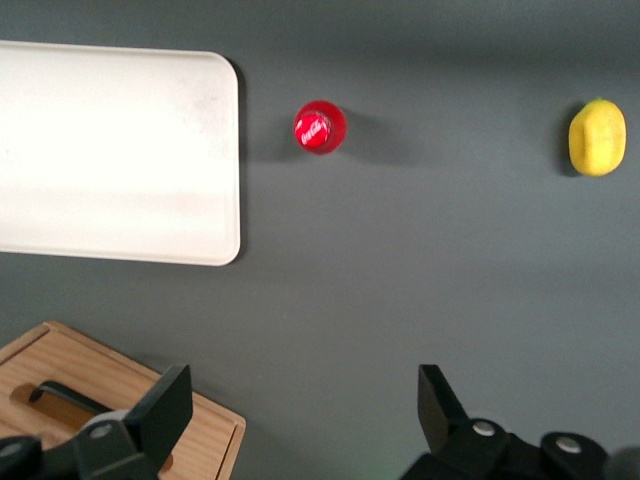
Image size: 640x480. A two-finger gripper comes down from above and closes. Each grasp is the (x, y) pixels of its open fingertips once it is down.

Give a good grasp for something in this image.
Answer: [[299, 85], [338, 170]]

